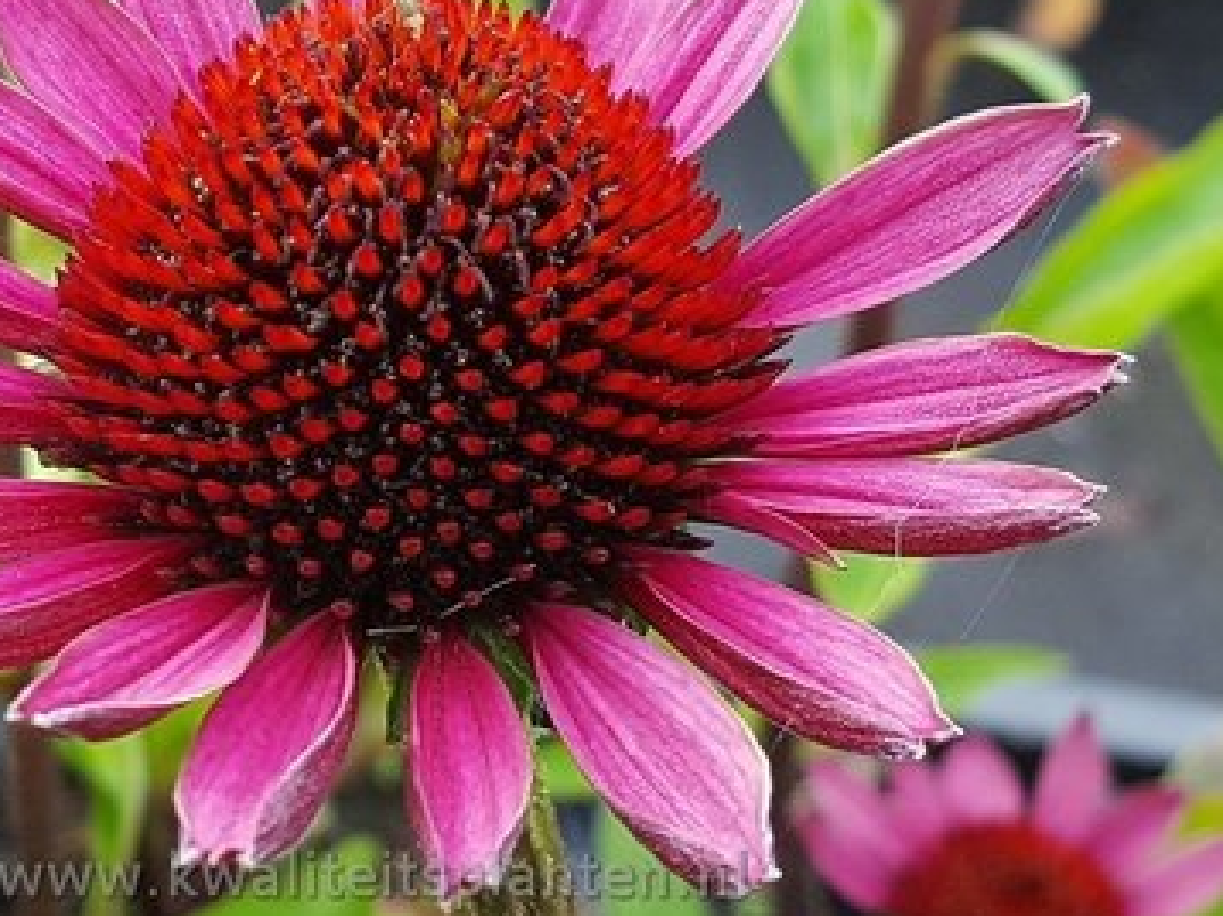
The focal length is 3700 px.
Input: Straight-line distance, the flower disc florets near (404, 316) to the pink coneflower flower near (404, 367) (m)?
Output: roughly 0.004 metres
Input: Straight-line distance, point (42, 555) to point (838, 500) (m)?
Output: roughly 0.048 metres
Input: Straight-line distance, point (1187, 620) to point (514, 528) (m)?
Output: roughly 0.344 metres
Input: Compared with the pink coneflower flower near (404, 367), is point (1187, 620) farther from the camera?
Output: yes
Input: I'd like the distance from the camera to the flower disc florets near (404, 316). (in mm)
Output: 225 millimetres, roughly.
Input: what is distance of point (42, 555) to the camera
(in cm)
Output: 22.3 centimetres.
